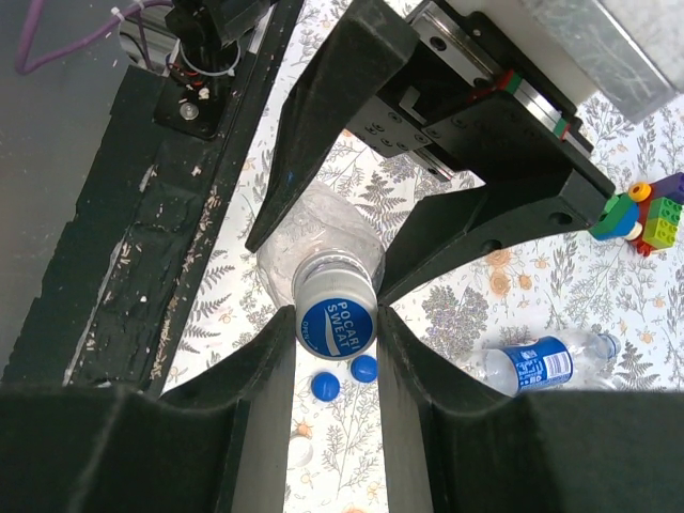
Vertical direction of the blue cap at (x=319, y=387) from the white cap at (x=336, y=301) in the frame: down
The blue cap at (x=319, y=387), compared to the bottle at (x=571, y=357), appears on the left side in the image.
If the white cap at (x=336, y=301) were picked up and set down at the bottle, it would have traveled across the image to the right.
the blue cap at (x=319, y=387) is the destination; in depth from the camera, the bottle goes closer
